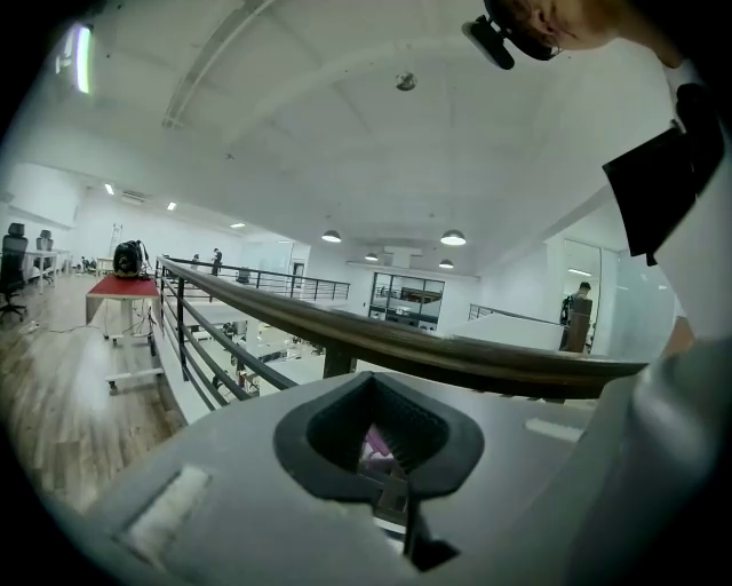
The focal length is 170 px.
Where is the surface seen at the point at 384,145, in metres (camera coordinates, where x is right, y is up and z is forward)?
(0.299, 2.565, 2.557)

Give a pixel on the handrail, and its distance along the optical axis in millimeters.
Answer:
(458, 359), 235 millimeters

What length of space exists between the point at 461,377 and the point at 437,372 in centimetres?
3.8

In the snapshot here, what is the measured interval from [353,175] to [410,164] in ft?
4.277

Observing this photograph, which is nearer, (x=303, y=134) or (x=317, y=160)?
(x=303, y=134)

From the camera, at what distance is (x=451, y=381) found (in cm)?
23.7

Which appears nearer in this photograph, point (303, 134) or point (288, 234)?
point (303, 134)

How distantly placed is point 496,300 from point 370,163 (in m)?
4.532

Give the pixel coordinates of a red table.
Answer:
(120, 286)

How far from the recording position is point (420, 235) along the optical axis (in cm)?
594.2

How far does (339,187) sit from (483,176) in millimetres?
3302

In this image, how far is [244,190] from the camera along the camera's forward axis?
3.194 m

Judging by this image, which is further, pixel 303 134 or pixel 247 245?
pixel 247 245

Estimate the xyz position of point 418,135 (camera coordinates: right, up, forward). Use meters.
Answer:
(0.810, 2.497, 2.194)

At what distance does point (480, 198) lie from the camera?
322.9 centimetres

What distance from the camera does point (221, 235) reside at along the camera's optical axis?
6079 mm

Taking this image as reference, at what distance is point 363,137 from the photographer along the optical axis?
2.435 metres

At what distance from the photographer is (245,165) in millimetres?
2886

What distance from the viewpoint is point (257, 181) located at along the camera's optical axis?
10.964 feet
